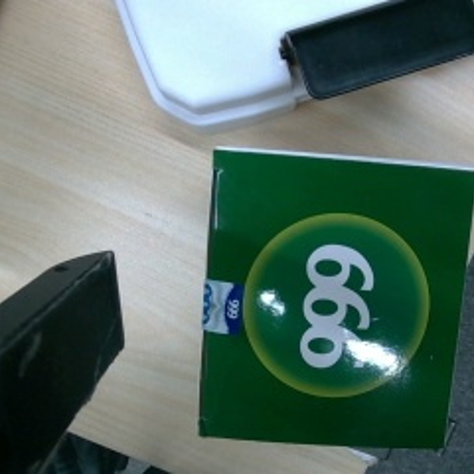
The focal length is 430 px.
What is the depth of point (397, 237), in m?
0.121
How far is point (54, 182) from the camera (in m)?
0.192
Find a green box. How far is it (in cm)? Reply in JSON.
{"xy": [340, 230], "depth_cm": 12.1}
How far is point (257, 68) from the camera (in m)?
0.163
